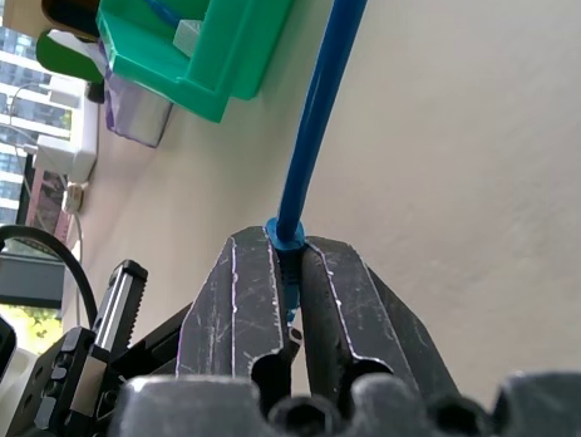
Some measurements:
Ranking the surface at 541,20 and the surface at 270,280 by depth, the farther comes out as the surface at 541,20.
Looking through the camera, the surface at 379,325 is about 0.070 m away.
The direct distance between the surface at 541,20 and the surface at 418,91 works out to 0.043 m.
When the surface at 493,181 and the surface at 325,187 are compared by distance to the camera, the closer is the surface at 493,181.
